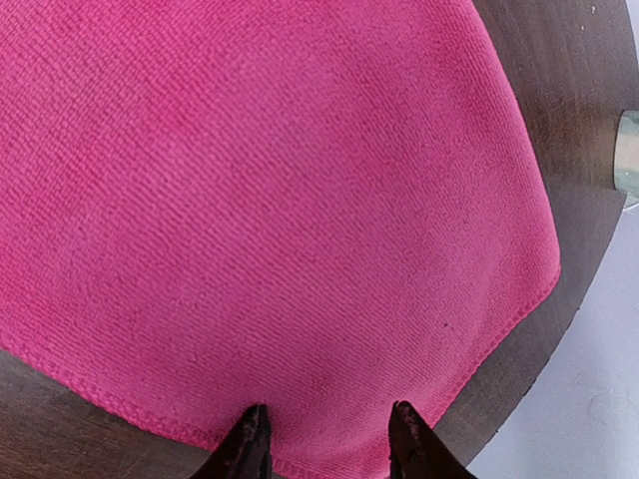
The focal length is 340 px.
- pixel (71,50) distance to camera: 42 millimetres
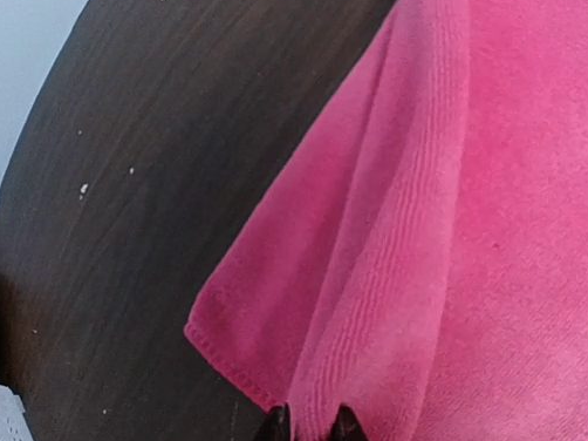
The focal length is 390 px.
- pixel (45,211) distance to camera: 267 millimetres
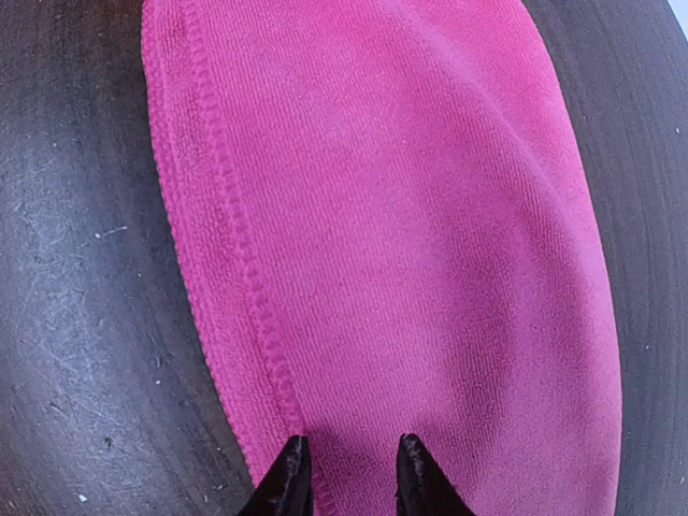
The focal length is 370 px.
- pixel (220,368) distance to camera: 93 millimetres
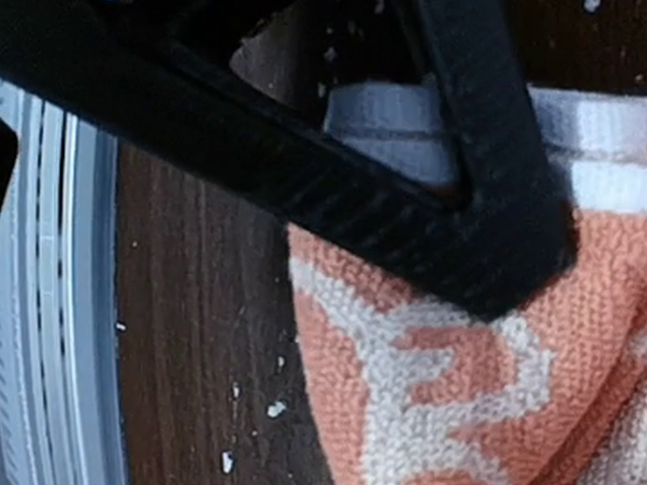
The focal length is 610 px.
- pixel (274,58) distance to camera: 150 millimetres
